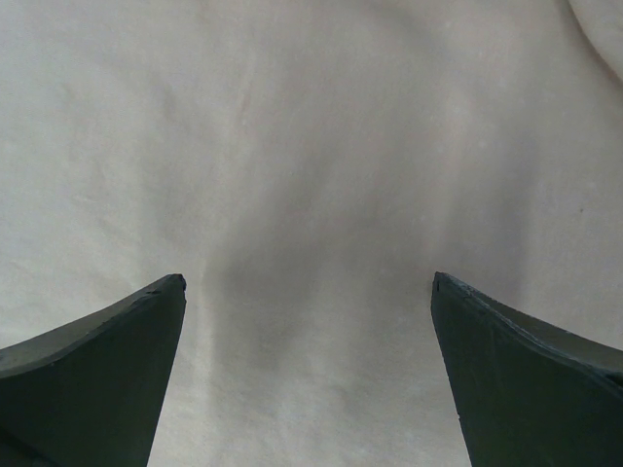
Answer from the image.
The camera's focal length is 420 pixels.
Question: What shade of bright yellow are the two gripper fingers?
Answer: The two gripper fingers are not yellow; they are dark, nearly black.

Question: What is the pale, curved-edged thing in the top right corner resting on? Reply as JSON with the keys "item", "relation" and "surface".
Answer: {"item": "pale curved-edged thing", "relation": "on", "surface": "greyish-beige cloth"}

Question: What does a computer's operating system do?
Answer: It manages the computer's hardware and lets other programs run on it.

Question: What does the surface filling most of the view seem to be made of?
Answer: Woven fabric

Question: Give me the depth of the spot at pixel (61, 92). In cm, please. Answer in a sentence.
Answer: In camera coordinates, the spot at pixel (61, 92) has a depth of 17.5 centimetres.

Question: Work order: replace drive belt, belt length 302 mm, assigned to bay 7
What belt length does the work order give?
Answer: 302 mm

